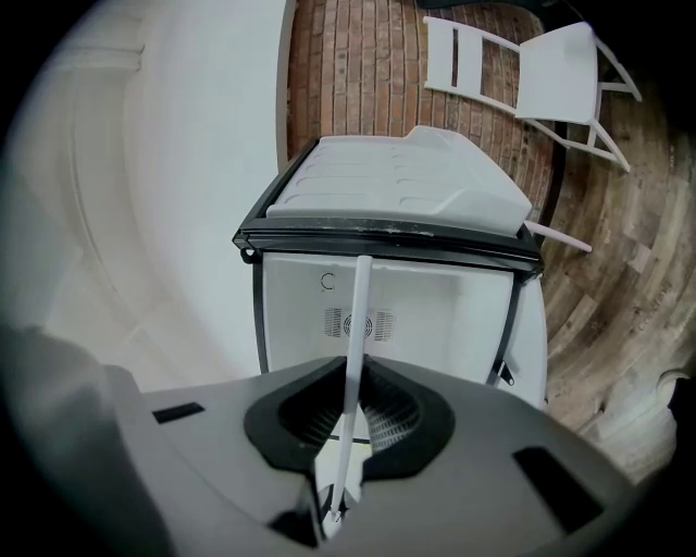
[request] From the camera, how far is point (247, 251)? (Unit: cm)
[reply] About 22.9 cm from the camera.
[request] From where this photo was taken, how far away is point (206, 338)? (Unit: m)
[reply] About 1.519 m.
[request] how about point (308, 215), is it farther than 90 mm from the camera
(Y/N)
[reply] Y
